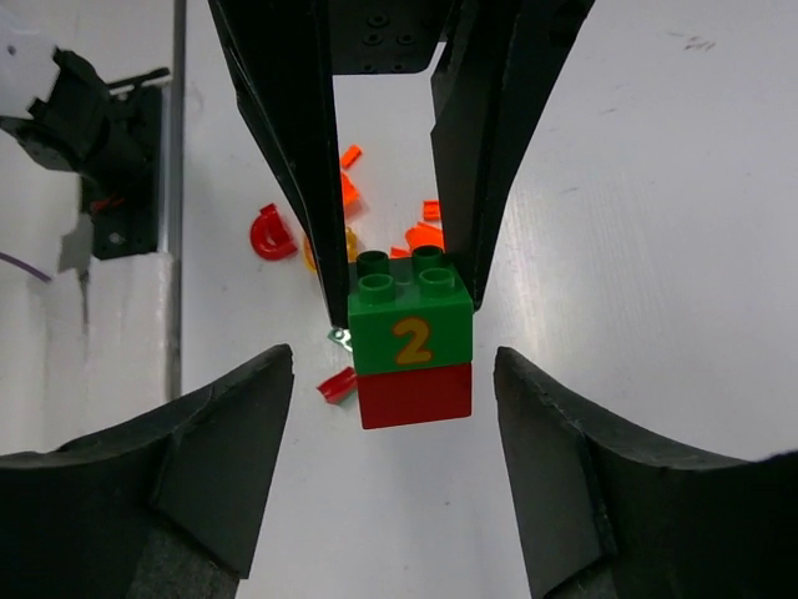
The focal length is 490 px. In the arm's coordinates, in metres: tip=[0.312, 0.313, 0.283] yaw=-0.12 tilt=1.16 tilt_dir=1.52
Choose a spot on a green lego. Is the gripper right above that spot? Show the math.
Green lego: pixel (412, 306)
Spot straight below the gripper: (391, 357)
Offset right in the picture ≈ 0.011 m
Offset up in the picture ≈ 0.008 m
Picture right, in the arm's axes = (cos(yaw), sin(yaw)) = (cos(-0.12), sin(-0.12)) = (0.993, -0.120)
Picture up, in the arm's axes = (-sin(yaw), cos(yaw)) = (0.120, 0.993)
Move = offset right × picture right + offset up × picture up = 0.011 × (0.993, -0.120) + 0.008 × (0.120, 0.993) = (0.012, 0.007) m
New position = tip + move = (0.312, 0.313) + (0.012, 0.007) = (0.324, 0.320) m
Length of the move = √(0.012² + 0.007²) = 0.014 m
Lined up (within 0.02 m)? 0.014 < 0.02, so yes
